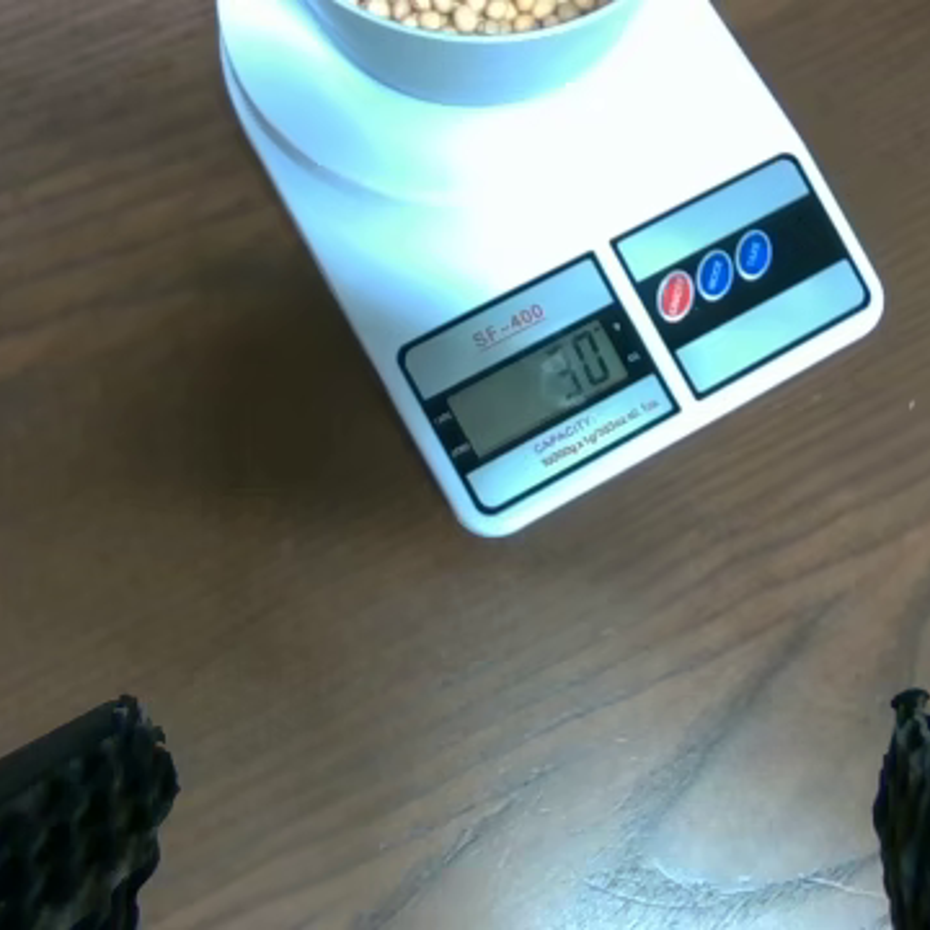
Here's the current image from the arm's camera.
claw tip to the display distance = 16.6 cm.
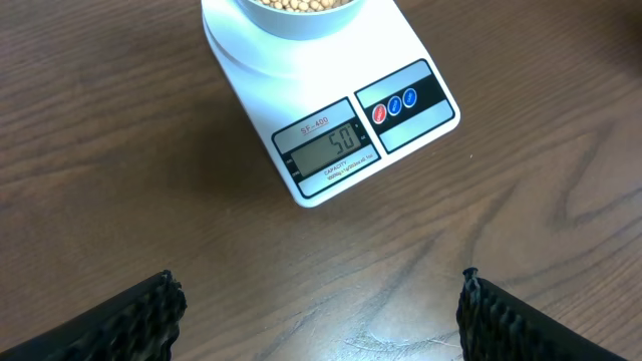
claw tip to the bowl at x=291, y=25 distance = 17.5 cm.
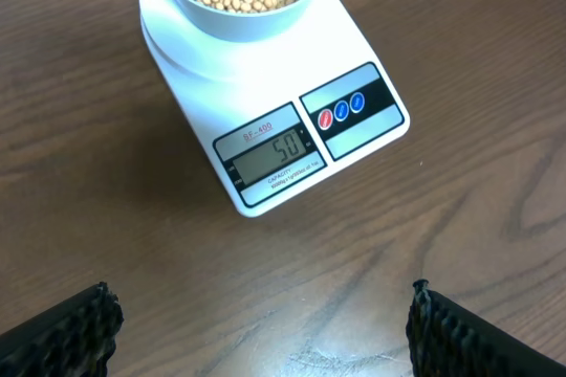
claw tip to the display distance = 16.7 cm.
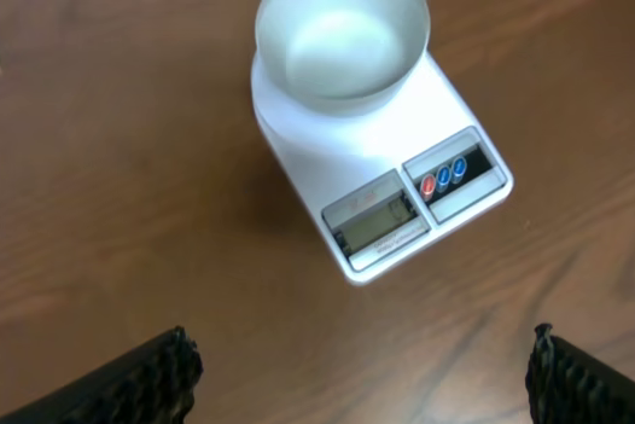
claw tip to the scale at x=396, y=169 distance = 22.4 cm.
